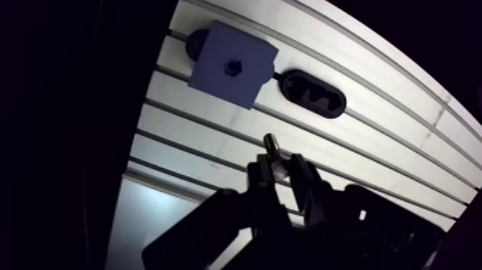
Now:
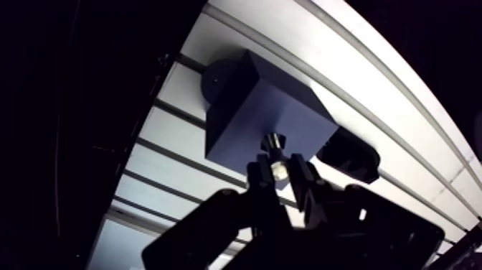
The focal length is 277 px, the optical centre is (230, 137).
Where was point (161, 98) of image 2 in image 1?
[159, 63]
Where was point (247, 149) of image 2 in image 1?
[215, 74]
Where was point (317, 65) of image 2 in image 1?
[268, 24]
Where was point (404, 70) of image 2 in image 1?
[344, 18]
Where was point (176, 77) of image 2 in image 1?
[168, 46]
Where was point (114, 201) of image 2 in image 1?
[130, 162]
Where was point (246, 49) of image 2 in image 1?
[215, 20]
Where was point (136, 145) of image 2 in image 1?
[145, 105]
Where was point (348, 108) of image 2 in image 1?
[304, 54]
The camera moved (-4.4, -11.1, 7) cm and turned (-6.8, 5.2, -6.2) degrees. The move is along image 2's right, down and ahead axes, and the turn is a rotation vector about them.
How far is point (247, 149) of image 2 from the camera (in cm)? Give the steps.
In image 1: (215, 74)
Lens distortion: small
With the camera's turn undone = (215, 74) rotated by (6.8, -5.2, 6.2) degrees = (198, 35)
Disparity in y = 35 - 149 = -114 px
Pixels from centre = 35 - 137 = -102 px
Depth = (focal length × move down - pixels from centre × move ahead) / disparity = (277 × (-11.1) - (-102) × 7) / (-114) = (-3074.7 - (-714)) / (-114) = -2360.7 / (-114) = 20.7 cm
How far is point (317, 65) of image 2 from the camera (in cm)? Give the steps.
In image 1: (268, 24)
Lens distortion: too large to triangulate
Estimated depth ≈ 24.3 cm
